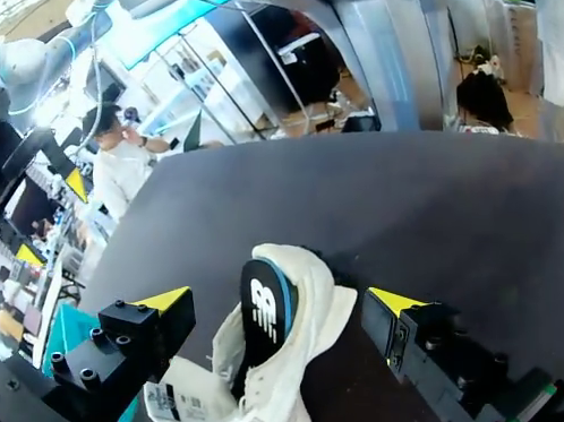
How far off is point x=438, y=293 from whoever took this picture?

about 8.1 inches

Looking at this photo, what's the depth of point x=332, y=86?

about 81.3 inches

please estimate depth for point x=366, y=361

about 8.1 inches

